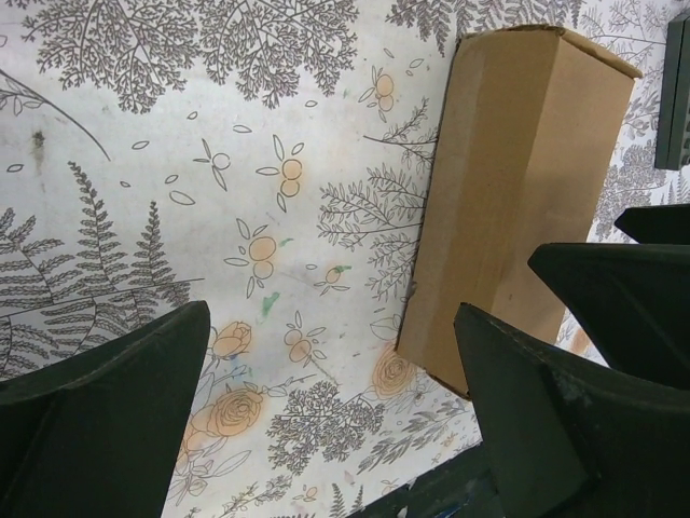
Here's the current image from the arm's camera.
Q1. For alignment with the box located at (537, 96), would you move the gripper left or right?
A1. right

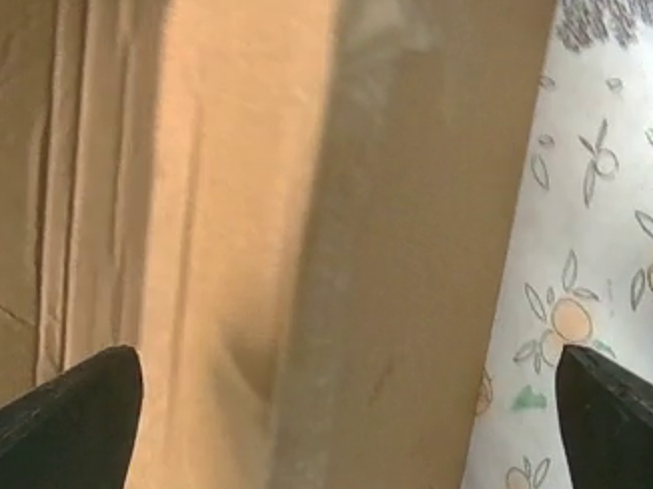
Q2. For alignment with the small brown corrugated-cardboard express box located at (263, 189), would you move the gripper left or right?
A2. left

